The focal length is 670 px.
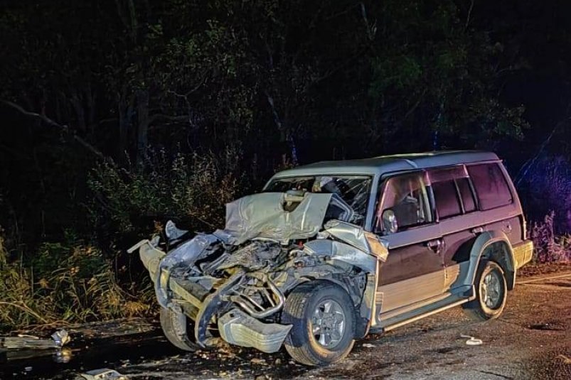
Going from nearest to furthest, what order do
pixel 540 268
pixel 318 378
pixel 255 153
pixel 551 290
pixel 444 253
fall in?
pixel 318 378 → pixel 444 253 → pixel 551 290 → pixel 540 268 → pixel 255 153

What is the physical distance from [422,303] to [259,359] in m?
1.81

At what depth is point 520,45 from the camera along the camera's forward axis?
19.0 m

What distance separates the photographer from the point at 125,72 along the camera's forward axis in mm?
14312

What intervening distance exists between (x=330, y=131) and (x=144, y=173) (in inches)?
220

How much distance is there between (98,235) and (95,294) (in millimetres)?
2614

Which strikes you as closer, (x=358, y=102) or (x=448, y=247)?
(x=448, y=247)

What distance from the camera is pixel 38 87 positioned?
1572 centimetres

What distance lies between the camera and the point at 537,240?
12.0 metres

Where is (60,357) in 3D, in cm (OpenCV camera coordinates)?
(-227, 169, 674)

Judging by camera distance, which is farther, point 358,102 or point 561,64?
point 561,64

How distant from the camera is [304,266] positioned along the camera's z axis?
6.20 meters

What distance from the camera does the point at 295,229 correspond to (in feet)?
21.8

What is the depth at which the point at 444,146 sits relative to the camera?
56.0 ft

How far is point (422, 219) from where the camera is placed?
713 cm

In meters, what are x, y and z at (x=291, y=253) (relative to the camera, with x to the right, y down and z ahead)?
(0.05, 0.61, 6.34)

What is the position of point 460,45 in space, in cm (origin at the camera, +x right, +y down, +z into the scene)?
(396, -327, 1512)

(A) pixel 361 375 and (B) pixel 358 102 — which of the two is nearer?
(A) pixel 361 375

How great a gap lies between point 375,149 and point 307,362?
11043 mm

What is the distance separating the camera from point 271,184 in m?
8.16

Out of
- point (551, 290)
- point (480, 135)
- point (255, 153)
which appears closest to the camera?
point (551, 290)

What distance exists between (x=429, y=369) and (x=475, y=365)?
0.46m

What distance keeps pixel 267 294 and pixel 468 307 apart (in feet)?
9.42
